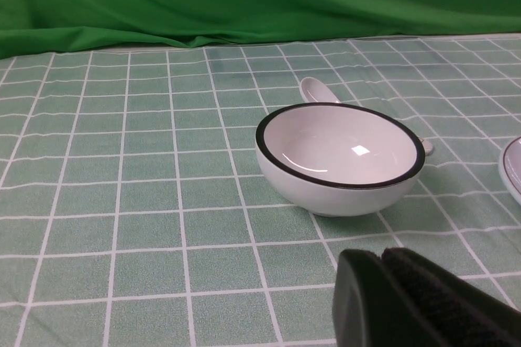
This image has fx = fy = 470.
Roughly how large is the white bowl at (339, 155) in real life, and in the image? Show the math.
Real span ~ 11.1 cm
Opposite edges: (260, 122), (408, 191)
Span in pixels = sqrt((408 - 260)**2 + (191 - 122)**2) = 163 px
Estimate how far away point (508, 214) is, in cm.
34.5
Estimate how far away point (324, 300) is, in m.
0.285
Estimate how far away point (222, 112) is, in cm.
47.8
